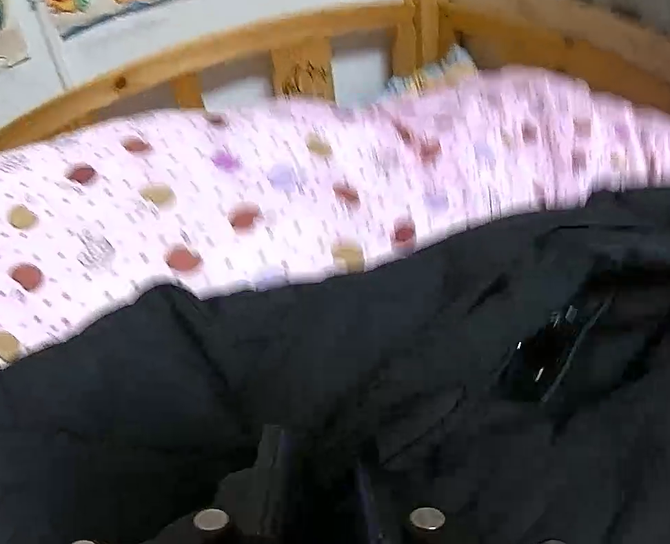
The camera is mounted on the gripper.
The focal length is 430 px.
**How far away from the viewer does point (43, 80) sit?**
Roughly 56.3 cm.

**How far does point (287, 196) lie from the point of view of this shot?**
Somewhere near 26.5 cm.

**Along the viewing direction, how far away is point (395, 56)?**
It's roughly 81.4 cm from the lens.

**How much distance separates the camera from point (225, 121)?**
Point (225, 121) sits about 29.6 cm away.

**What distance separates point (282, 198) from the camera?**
It's 26.4 cm away.

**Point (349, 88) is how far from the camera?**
The depth is 83.8 cm.

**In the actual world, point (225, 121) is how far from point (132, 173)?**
approx 8.3 cm

